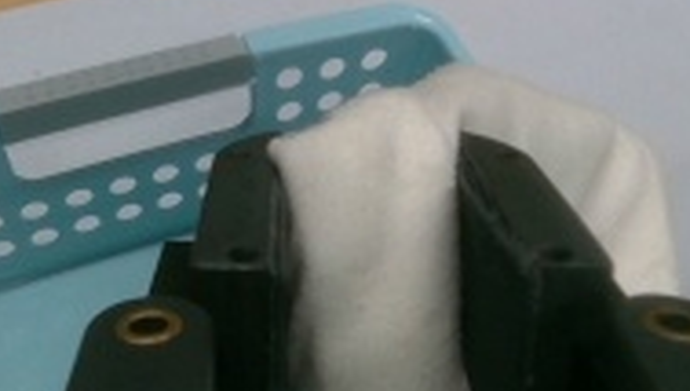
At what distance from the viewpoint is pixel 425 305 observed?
0.311 feet

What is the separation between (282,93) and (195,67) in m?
0.035

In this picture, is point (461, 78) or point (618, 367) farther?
point (461, 78)

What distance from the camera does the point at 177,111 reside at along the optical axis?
334mm

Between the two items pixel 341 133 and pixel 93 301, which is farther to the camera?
pixel 93 301

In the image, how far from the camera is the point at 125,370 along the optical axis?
2.57 inches

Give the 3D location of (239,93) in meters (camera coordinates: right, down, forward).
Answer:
(-0.047, -0.045, 0.342)

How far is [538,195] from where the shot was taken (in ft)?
0.294

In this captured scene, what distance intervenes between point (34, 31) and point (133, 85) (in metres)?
0.142

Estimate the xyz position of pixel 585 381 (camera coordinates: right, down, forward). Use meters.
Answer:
(0.023, 0.018, 0.079)

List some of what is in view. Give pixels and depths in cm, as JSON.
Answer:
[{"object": "cloth", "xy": [370, 264], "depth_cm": 9.3}]

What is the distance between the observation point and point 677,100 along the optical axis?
36.6cm

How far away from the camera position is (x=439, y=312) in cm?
9.6

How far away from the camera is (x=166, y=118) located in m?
0.331

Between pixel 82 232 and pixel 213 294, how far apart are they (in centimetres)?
21.5

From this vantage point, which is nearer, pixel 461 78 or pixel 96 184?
pixel 461 78

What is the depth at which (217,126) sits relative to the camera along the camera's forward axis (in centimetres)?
33.2

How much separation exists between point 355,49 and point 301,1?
0.409 ft
